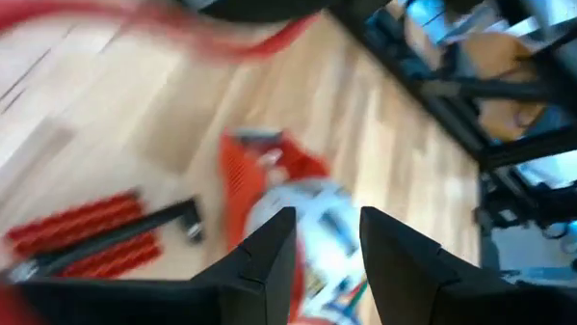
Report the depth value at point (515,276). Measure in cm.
220.6 centimeters
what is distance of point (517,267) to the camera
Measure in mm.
2298 millimeters
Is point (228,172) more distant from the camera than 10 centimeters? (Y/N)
Y
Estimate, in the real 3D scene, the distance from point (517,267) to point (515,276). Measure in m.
0.128 meters
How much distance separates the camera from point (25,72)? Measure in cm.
18.4 centimeters
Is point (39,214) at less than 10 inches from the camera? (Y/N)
Y
